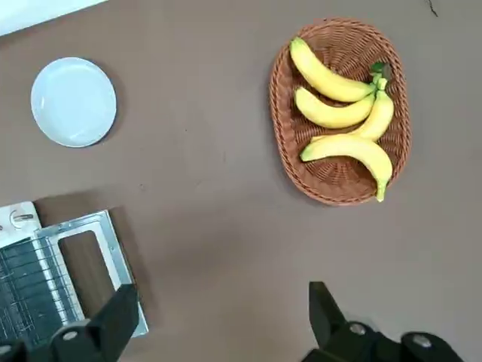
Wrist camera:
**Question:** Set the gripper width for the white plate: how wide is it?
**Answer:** Close to 0.183 metres.

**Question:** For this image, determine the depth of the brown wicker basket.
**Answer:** Roughly 0.597 metres from the viewpoint.

